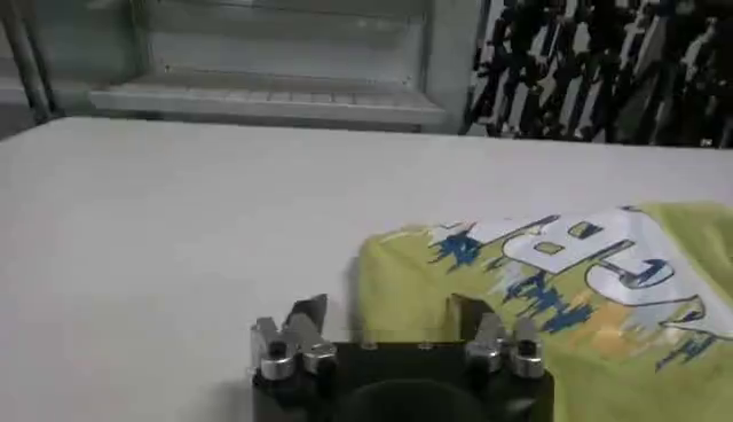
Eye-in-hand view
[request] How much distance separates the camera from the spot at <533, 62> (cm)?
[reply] 105.1 cm
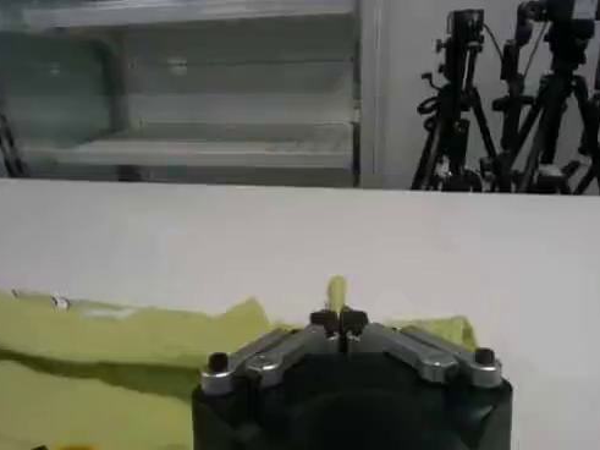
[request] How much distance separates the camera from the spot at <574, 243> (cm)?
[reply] 40.8 cm
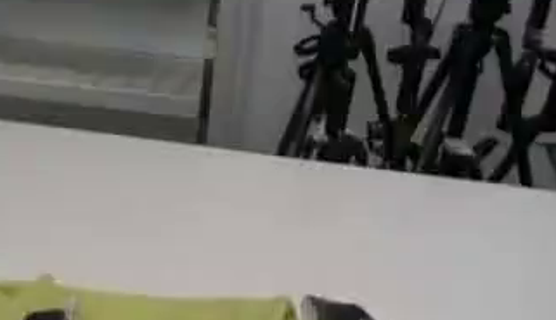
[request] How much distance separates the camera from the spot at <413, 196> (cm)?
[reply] 62.1 cm
